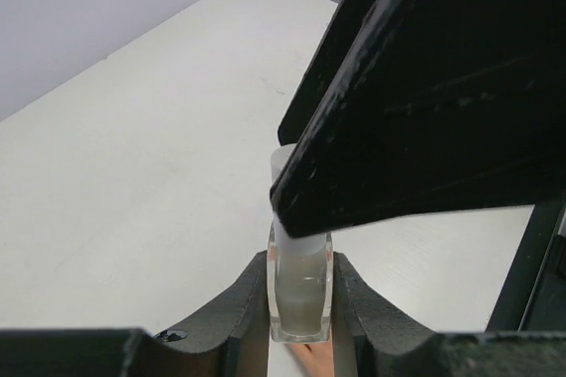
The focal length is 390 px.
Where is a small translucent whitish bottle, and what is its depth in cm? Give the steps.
Location: (298, 262)
Edge pixels: (268, 278), (332, 278)
Size in the image = 332 - 268 = 64 px
Physical size ~ 1.9 cm
Distance = focal length * physical size / size in the image = 390 * 1.9 / 64 = 11.6 cm
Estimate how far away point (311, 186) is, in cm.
8.2
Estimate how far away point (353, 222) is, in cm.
8.8
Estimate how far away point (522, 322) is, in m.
0.448
